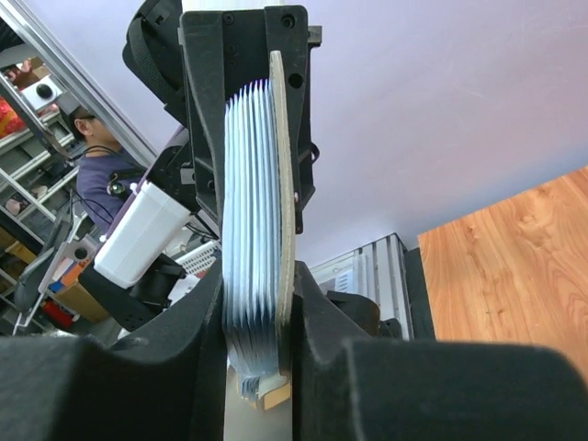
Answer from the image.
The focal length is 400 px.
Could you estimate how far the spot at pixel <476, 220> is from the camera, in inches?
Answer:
26.0 in
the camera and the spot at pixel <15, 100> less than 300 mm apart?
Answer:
No
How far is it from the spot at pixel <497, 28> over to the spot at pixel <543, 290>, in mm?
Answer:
354 mm
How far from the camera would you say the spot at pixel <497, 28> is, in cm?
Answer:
54.7 cm
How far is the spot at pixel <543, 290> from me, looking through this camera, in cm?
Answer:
49.7 cm
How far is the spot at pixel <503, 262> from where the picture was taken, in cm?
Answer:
56.6 cm
